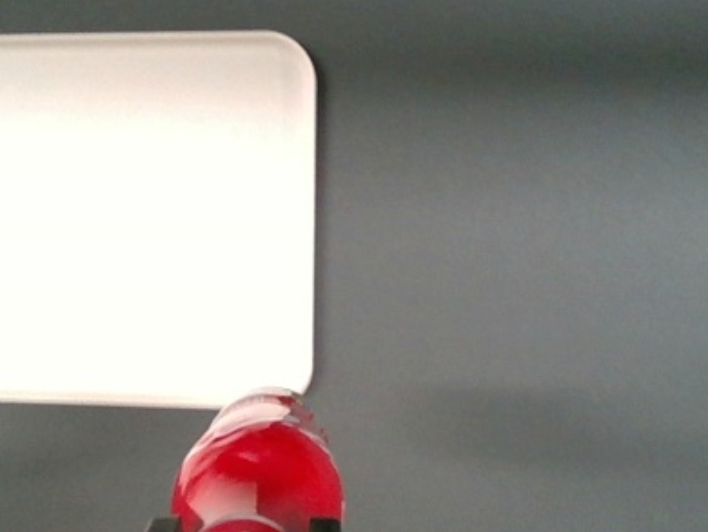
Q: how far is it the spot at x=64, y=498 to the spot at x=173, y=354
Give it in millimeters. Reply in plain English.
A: My estimate is 147 mm.
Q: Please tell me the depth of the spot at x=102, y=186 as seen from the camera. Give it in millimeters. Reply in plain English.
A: The camera is 501 mm from the spot at x=102, y=186.
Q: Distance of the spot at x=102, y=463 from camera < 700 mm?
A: Yes.
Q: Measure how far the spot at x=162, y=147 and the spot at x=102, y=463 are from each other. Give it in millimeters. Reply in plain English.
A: ~245 mm
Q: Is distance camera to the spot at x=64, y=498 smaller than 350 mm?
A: No.
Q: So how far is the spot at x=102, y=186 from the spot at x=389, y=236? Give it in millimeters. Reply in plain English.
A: It comes to 212 mm.
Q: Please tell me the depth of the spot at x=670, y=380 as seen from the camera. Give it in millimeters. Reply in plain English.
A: Depth: 527 mm.
